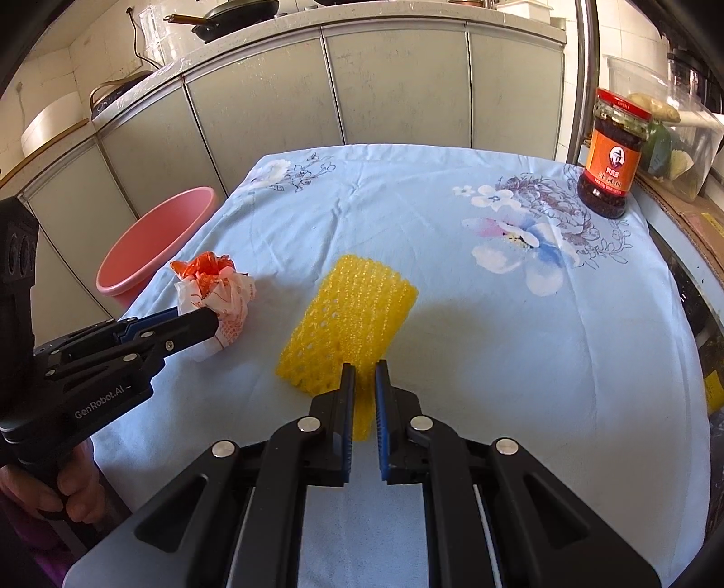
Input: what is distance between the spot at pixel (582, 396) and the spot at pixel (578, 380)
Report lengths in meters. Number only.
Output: 0.011
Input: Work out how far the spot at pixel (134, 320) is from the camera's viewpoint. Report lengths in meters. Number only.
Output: 0.132
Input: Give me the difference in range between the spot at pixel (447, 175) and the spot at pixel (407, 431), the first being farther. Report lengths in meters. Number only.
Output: 0.198
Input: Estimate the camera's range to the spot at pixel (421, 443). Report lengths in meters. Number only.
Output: 0.072
